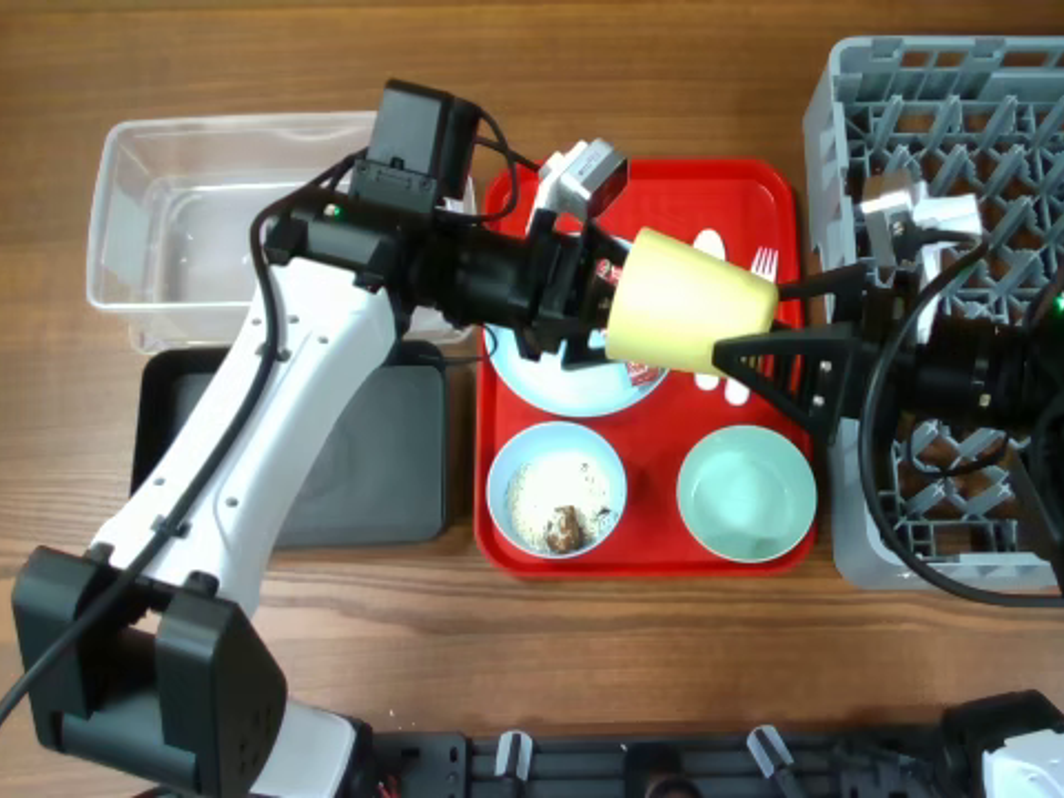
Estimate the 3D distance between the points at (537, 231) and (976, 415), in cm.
26.0
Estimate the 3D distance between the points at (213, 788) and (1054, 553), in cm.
40.0
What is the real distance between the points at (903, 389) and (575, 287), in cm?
18.9
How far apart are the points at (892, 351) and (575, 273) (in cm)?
18.3
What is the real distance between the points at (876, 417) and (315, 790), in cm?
42.1
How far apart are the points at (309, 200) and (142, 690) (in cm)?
25.4
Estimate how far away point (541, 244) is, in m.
0.600
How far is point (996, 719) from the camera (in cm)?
69.7
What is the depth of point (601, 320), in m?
0.569
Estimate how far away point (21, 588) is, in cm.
40.7
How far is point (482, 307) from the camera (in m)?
0.604
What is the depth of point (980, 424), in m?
0.539
